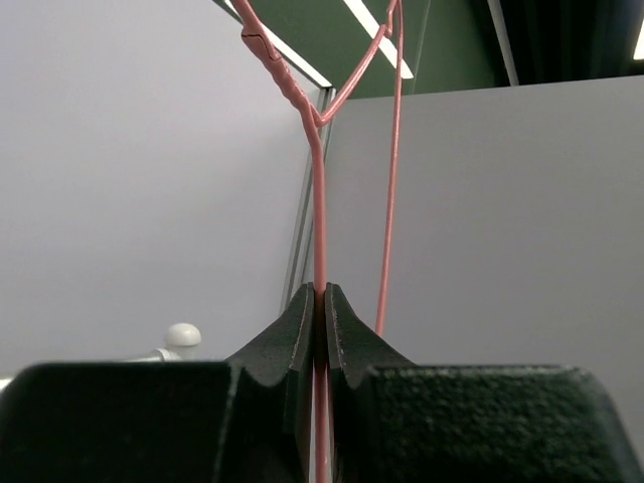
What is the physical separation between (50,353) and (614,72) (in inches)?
120.77

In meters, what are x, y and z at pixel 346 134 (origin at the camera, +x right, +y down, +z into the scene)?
(0.042, -0.216, 0.753)

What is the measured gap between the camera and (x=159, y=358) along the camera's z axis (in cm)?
30.8

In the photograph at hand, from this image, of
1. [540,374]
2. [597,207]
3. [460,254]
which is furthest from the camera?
[460,254]

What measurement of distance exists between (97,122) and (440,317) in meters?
0.544

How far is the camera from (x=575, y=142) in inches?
22.05

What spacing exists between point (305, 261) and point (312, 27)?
790 millimetres

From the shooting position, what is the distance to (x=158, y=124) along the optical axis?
0.504 m

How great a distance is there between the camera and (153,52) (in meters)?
0.484

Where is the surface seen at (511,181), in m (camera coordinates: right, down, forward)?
(0.285, -0.101, 0.598)

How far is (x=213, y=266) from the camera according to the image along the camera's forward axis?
2.020 ft

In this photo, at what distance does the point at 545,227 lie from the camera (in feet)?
1.864

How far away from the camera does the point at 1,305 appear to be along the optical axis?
39.3cm

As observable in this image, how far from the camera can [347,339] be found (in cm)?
9.1

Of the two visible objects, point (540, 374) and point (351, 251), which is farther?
point (351, 251)

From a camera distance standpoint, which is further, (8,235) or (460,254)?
(460,254)

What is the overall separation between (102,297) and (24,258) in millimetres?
96
